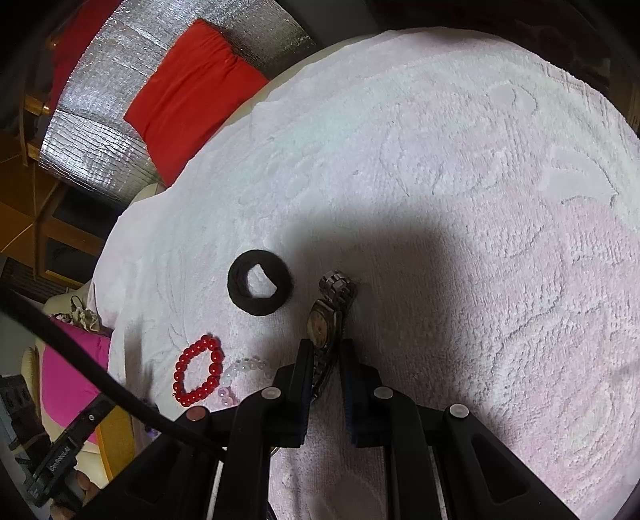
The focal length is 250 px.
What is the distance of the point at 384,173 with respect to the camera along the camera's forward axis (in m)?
0.13

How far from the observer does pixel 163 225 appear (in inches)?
13.71

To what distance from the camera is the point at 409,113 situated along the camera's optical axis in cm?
13.1

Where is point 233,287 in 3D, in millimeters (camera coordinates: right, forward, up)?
(-61, 160, -3)

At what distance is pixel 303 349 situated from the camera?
104 mm

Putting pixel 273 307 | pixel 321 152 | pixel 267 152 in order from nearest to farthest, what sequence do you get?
pixel 273 307 < pixel 321 152 < pixel 267 152

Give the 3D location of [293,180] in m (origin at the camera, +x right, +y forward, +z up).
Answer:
(-0.022, 0.171, 0.075)

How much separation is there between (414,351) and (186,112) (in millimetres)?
710

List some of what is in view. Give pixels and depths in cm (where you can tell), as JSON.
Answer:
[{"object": "pink cloth", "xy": [68, 372]}, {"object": "watch", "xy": [323, 320], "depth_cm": 11.9}]

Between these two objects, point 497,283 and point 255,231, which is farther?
point 255,231

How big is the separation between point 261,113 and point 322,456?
336 mm

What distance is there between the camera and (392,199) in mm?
123

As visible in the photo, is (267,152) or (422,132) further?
(267,152)

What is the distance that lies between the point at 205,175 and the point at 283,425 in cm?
32.4

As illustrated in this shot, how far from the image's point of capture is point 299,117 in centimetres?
19.9

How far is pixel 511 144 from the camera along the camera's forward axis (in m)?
0.09

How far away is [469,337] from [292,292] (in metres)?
0.10

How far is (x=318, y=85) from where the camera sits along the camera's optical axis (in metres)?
0.20
